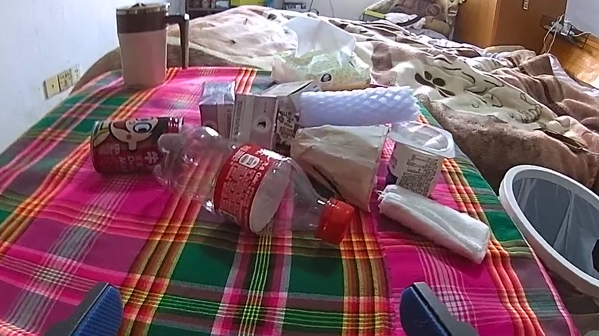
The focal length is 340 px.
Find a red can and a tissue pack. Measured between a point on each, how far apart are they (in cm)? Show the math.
Red can: pixel (127, 147), depth ≈ 29.2 cm
Tissue pack: pixel (321, 64), depth ≈ 48.4 cm
Offset in the image plane ≈ 25.7 cm
Depth offset = 48.4 − 29.2 = 19.2 cm
Straight-line distance = √(offset in the image plane² + depth offset²) = √(25.7² + 19.2²) = 32.1 cm
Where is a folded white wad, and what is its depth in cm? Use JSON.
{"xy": [434, 222], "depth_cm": 24.7}
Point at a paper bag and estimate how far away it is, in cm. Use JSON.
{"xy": [344, 152], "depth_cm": 27.6}
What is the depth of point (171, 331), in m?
0.183
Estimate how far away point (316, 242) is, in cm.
25.7
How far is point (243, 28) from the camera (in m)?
1.090
